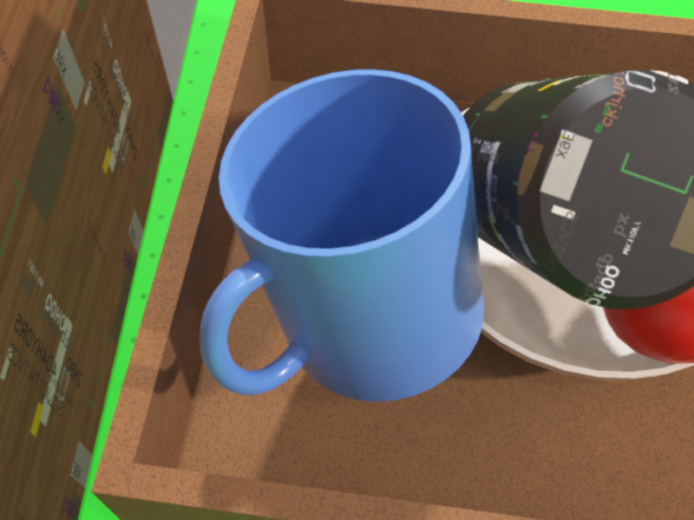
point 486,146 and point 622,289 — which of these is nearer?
point 622,289

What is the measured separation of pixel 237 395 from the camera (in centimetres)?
41.0

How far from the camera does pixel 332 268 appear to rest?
10.51 inches

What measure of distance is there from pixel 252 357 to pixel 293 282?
14.9 cm

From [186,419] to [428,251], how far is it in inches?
7.25

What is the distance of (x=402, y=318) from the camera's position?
296 millimetres

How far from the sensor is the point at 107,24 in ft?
2.47

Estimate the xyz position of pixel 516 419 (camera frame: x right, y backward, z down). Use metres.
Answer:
(0.086, -0.404, 0.081)

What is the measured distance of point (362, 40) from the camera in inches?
18.80

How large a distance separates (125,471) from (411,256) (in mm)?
147

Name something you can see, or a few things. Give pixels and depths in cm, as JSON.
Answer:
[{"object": "mug", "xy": [348, 193], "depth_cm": 36.8}]

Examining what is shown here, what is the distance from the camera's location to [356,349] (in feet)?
1.01

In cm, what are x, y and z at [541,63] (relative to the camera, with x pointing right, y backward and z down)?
(11.5, -47.4, -11.6)

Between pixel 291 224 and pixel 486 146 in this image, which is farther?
pixel 291 224

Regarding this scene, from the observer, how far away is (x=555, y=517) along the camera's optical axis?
380mm

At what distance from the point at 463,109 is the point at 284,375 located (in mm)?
249

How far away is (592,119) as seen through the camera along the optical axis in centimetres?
26.5

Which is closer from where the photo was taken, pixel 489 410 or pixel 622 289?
pixel 622 289
